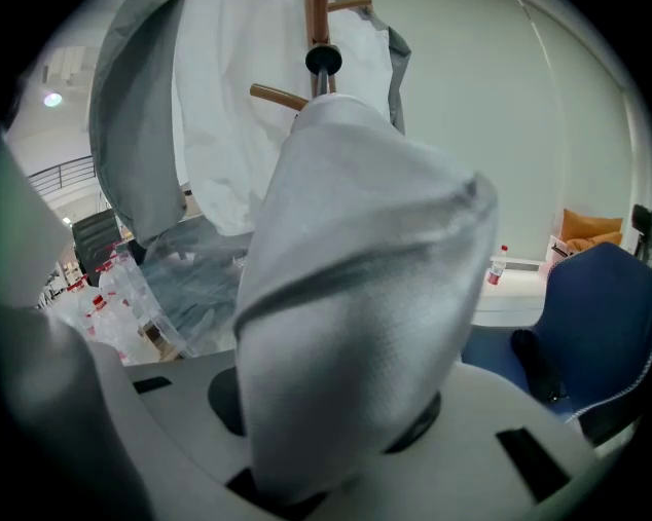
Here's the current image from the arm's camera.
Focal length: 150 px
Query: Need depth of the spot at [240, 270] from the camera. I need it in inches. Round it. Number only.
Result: 21
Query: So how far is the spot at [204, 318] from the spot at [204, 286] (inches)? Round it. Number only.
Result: 4
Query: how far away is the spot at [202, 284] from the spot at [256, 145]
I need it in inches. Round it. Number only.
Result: 17
